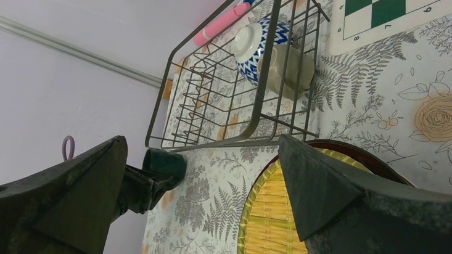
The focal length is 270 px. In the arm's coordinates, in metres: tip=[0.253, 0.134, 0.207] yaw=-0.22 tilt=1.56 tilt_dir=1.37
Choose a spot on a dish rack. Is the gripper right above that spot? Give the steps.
Dish rack: pixel (229, 114)
Going straight down, the gripper lands at: (408, 205)
Offset right in the image ≈ -0.219 m
Offset up in the image ≈ 0.236 m
Image right, in the arm's axes = (cos(yaw), sin(yaw)) = (cos(-0.22), sin(-0.22)) = (0.976, -0.218)
Image up, in the arm's axes = (-sin(yaw), cos(yaw)) = (0.218, 0.976)
Move = offset right × image right + offset up × image up = -0.219 × (0.976, -0.218) + 0.236 × (0.218, 0.976) = (-0.162, 0.278) m
New position = tip + move = (0.253, 0.134) + (-0.162, 0.278) = (0.091, 0.412) m
Distance to move = √((-0.162)² + 0.278²) = 0.322 m
Lined up (within 0.02 m)? 0.322 ≥ 0.02, so no
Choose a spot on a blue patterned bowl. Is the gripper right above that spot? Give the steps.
Blue patterned bowl: pixel (250, 37)
Going straight down, the gripper lands at: (408, 205)
Offset right in the image ≈ -0.070 m
Offset up in the image ≈ 0.264 m
Image right, in the arm's axes = (cos(yaw), sin(yaw)) = (cos(-0.22), sin(-0.22)) = (0.976, -0.218)
Image up, in the arm's axes = (-sin(yaw), cos(yaw)) = (0.218, 0.976)
Move = offset right × image right + offset up × image up = -0.070 × (0.976, -0.218) + 0.264 × (0.218, 0.976) = (-0.011, 0.273) m
New position = tip + move = (0.253, 0.134) + (-0.011, 0.273) = (0.242, 0.407) m
Distance to move = √((-0.011)² + 0.273²) = 0.273 m
Lined up (within 0.02 m)? 0.273 ≥ 0.02, so no
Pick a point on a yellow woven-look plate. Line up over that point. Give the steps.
Yellow woven-look plate: pixel (267, 235)
Going straight down, the gripper lands at: (408, 205)
Offset right in the image ≈ -0.109 m
Offset up in the image ≈ -0.010 m
Image right, in the arm's axes = (cos(yaw), sin(yaw)) = (cos(-0.22), sin(-0.22)) = (0.976, -0.218)
Image up, in the arm's axes = (-sin(yaw), cos(yaw)) = (0.218, 0.976)
Move = offset right × image right + offset up × image up = -0.109 × (0.976, -0.218) + (-0.010) × (0.218, 0.976) = (-0.109, 0.014) m
New position = tip + move = (0.253, 0.134) + (-0.109, 0.014) = (0.144, 0.148) m
Distance to move = √((-0.109)² + 0.014²) = 0.110 m
Lined up before moving (within 0.02 m)? 0.110 ≥ 0.02, so no
